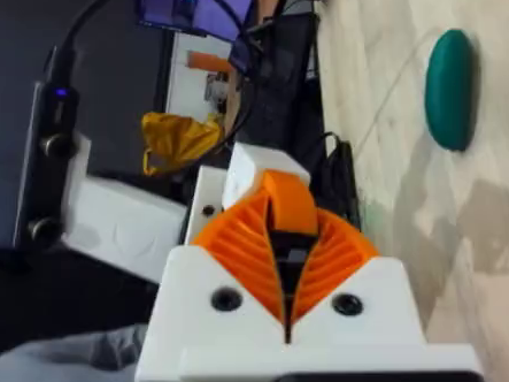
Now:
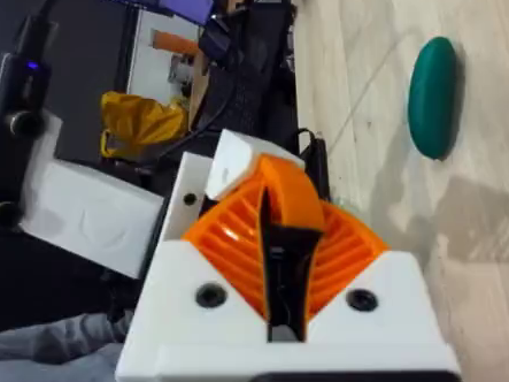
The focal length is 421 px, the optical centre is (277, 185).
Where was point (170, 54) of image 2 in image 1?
[205, 73]
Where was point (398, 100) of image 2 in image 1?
[418, 97]
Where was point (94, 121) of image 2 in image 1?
[136, 142]
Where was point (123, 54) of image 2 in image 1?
[161, 76]
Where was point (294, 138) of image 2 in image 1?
[320, 143]
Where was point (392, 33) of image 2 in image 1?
[410, 32]
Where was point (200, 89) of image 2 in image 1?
[234, 104]
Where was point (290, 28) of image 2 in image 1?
[313, 36]
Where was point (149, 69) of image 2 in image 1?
[186, 89]
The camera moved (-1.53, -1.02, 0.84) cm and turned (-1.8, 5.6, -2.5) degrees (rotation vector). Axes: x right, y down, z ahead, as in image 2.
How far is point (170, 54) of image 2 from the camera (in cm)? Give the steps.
In image 1: (205, 73)
Lens distortion: small
Corrected for the turn = (205, 73) rotated by (1.8, -5.6, 2.5) degrees = (166, 52)
Shift in x = 166 - 170 = -4 px, too small to triangulate
Depth by eye ≈ 184.5 cm
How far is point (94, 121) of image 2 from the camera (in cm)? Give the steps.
In image 1: (136, 142)
Lens distortion: small
Corrected for the turn = (136, 142) rotated by (1.8, -5.6, 2.5) degrees = (90, 119)
Shift in x = 90 - 94 = -4 px, too small to triangulate
Depth by eye ≈ 172.5 cm
